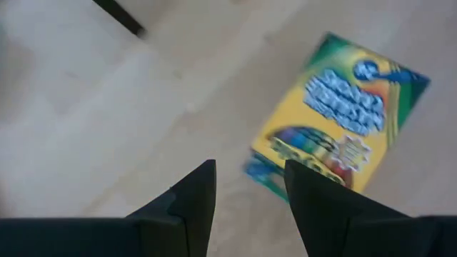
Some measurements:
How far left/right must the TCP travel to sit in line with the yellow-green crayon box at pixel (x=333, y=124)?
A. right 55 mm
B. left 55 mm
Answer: A
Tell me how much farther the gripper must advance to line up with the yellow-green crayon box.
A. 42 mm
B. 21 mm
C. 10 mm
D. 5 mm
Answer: A
